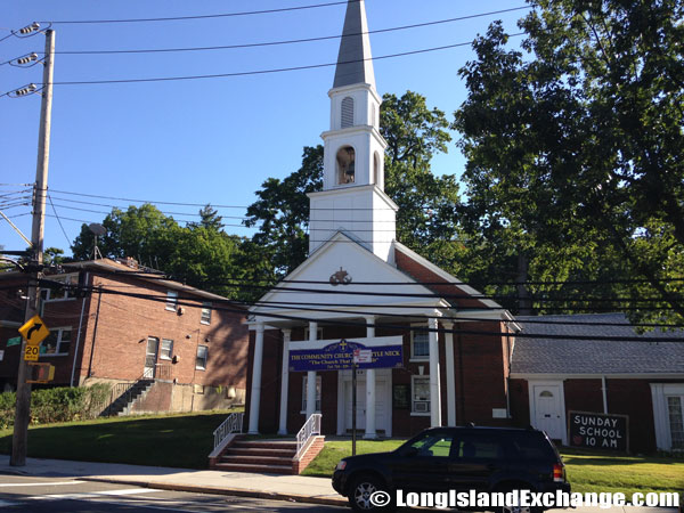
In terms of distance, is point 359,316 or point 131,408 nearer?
point 359,316

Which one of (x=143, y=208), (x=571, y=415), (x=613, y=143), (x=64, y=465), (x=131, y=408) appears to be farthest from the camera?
(x=143, y=208)

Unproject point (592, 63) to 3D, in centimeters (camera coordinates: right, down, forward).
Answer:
(744, -574, 1703)

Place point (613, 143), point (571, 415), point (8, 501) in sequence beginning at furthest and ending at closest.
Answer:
1. point (571, 415)
2. point (613, 143)
3. point (8, 501)

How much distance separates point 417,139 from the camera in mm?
41219

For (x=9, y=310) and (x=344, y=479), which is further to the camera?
(x=9, y=310)

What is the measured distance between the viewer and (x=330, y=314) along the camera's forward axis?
24.7 m

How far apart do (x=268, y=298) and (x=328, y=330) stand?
3543 millimetres

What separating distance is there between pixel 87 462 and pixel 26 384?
12.4 feet

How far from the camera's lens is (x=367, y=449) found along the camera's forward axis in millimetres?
18656

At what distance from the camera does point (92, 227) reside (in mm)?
22219

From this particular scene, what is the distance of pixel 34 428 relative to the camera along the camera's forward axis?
83.7 ft

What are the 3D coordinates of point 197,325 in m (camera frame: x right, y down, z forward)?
(-9.41, 4.50, 37.41)

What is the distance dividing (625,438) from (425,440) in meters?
13.9

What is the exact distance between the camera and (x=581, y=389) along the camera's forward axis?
79.7ft

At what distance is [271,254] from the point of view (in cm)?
3788

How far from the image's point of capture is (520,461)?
10250mm

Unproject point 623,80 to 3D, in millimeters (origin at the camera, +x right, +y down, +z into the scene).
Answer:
(7343, -4602, 14977)

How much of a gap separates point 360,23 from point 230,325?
22137 millimetres

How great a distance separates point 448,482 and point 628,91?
10705 mm

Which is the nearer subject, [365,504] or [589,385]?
[365,504]

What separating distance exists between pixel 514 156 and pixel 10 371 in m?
30.3

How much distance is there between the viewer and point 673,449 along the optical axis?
73.6ft
